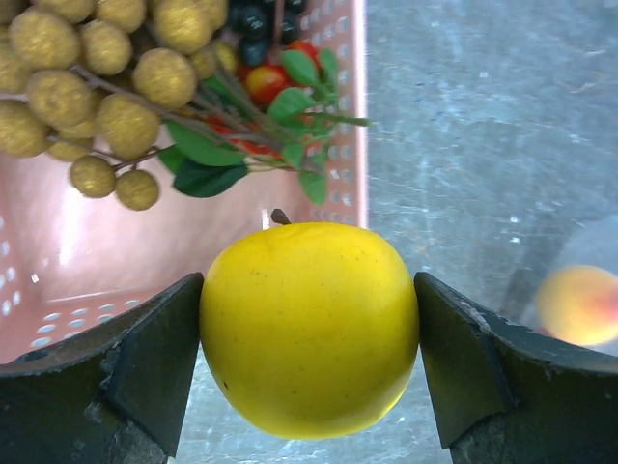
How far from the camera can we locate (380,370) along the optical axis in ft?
0.36

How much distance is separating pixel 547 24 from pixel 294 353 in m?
0.45

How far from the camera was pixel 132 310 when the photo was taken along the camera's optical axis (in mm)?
103

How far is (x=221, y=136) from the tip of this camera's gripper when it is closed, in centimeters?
10.3

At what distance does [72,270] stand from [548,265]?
19.41 inches

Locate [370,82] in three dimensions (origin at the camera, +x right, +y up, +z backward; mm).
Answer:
(46, 124, -313)

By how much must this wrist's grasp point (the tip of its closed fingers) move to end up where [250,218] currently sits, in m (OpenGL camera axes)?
(-0.047, 0.029, -0.141)

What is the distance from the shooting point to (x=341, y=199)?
0.25 metres

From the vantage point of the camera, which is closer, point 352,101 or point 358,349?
point 358,349

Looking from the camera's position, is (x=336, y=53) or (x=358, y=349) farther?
(x=336, y=53)

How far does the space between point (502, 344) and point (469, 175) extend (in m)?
0.33

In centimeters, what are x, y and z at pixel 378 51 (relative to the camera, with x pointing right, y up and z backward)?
(5.2, 14.9, -31.1)

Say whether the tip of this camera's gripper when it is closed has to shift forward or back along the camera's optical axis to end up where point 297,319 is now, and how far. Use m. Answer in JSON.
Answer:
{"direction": "back", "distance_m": 0.043}

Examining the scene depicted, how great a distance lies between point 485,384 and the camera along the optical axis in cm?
8.6

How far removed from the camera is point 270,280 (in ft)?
0.36

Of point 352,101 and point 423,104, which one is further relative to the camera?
point 423,104

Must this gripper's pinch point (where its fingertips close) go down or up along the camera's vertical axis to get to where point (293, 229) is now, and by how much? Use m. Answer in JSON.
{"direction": "up", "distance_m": 0.020}

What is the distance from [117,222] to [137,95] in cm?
10.6

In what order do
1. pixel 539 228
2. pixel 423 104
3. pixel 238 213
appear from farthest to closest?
pixel 539 228, pixel 423 104, pixel 238 213

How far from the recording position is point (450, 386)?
109 mm

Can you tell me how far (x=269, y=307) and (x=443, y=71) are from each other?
0.32 m

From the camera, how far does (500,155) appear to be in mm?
390

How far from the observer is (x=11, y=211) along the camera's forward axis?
0.735 feet

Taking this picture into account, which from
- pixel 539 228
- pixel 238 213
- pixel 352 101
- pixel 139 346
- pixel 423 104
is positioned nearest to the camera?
pixel 139 346

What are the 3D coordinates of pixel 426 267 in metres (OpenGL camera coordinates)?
(0.110, -0.035, -0.373)

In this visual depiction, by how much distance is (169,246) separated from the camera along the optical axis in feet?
0.88

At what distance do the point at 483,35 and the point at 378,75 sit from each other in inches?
4.99
